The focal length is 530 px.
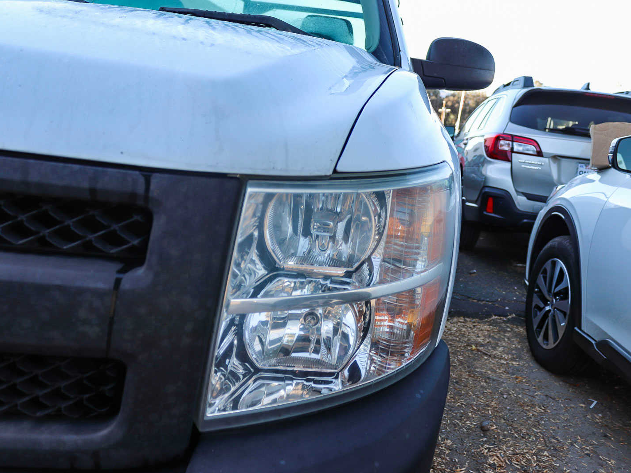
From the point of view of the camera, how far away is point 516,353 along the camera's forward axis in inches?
136

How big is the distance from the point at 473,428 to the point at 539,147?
3.43 metres

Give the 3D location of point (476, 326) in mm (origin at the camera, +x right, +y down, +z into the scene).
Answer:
(1182, 658, 3910)

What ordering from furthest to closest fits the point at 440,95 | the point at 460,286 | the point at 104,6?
the point at 440,95 → the point at 460,286 → the point at 104,6

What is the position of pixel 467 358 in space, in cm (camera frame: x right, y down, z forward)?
(95, 76, 334)

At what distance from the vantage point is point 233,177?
0.85 meters

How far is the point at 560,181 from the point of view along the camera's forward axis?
515 cm

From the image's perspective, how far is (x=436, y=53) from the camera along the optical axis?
88.1 inches

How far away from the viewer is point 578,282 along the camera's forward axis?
2.88m

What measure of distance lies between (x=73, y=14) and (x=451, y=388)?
2553 millimetres

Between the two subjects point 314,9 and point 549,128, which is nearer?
point 314,9

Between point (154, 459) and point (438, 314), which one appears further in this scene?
point (438, 314)

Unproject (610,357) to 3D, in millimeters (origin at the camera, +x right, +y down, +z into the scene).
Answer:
(1367, 563, 2460)

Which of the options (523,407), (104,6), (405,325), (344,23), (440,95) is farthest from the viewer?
(440,95)

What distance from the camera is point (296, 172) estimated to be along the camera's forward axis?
2.95 feet

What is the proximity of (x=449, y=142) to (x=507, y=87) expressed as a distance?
18.6ft

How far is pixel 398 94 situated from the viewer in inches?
46.9

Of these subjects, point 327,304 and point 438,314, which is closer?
point 327,304

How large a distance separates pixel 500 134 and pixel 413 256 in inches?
184

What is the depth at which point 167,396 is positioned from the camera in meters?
0.87

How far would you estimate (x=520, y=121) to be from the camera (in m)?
5.27

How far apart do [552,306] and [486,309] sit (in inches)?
44.4

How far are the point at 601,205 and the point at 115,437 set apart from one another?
2728 millimetres
